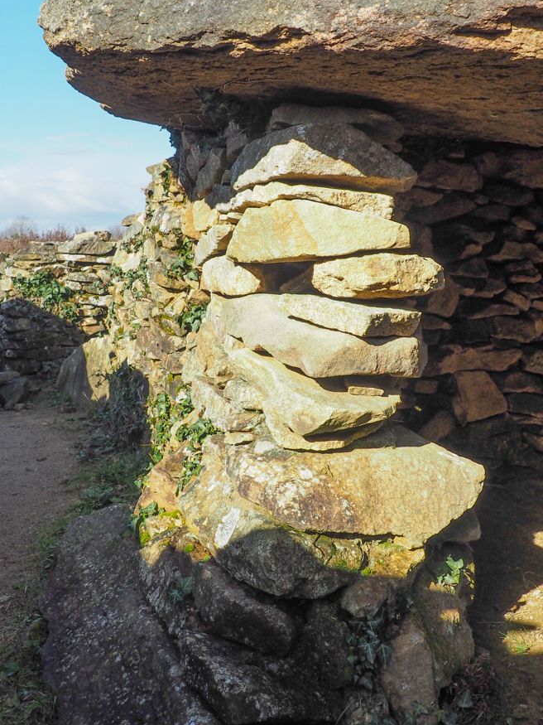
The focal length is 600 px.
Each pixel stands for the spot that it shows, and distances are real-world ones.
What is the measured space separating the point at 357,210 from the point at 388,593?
5.72ft

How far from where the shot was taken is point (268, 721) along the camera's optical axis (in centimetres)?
237

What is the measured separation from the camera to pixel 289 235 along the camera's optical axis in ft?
9.44

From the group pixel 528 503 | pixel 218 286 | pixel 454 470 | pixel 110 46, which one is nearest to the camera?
pixel 110 46

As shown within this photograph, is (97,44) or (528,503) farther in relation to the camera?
(528,503)

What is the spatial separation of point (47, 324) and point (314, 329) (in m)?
8.31

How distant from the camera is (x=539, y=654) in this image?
305 cm

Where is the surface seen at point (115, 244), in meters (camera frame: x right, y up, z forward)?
(-2.74, 2.07, 10.46)

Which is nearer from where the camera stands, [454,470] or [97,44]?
[97,44]

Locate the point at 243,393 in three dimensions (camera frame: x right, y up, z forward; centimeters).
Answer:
(-15, -17, 324)

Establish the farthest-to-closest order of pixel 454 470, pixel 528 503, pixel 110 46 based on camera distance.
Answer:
pixel 528 503
pixel 454 470
pixel 110 46

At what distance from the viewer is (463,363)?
453 cm

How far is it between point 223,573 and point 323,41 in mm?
2330

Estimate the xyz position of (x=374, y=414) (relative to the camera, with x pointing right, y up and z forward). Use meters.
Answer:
(0.48, -0.24, 2.81)

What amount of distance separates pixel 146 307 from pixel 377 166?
12.4ft

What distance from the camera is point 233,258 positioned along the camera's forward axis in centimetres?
353

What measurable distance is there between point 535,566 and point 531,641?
692 millimetres

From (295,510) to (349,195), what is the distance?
58.0 inches

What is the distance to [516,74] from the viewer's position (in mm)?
2295

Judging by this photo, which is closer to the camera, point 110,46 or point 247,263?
point 110,46

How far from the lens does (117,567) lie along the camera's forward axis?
355 centimetres

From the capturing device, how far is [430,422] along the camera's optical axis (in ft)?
14.9

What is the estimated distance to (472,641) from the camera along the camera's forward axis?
9.49ft
